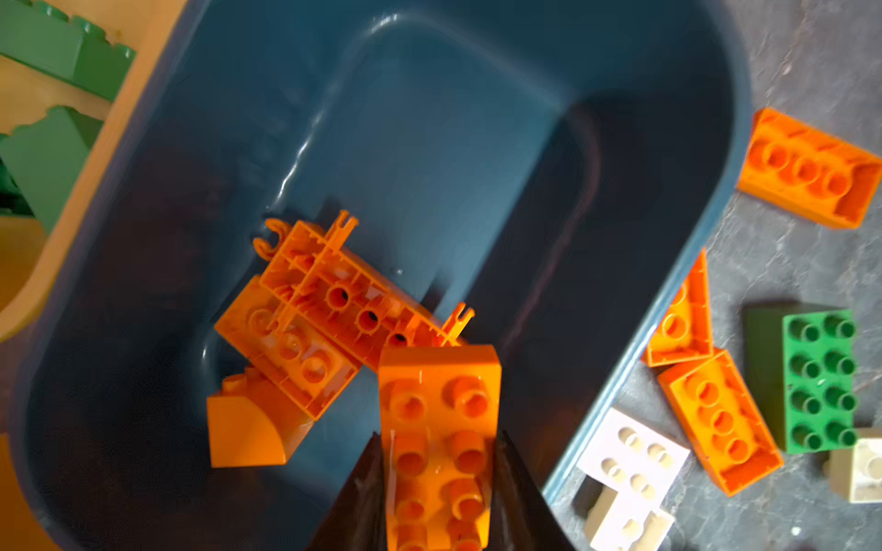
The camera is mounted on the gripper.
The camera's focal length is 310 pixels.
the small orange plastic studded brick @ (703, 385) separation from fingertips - 150 millimeters
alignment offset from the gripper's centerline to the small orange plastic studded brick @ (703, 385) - right: 137 millimeters / down: 32 millimeters
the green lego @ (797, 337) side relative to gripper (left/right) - right
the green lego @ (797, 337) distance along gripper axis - 54 millimeters
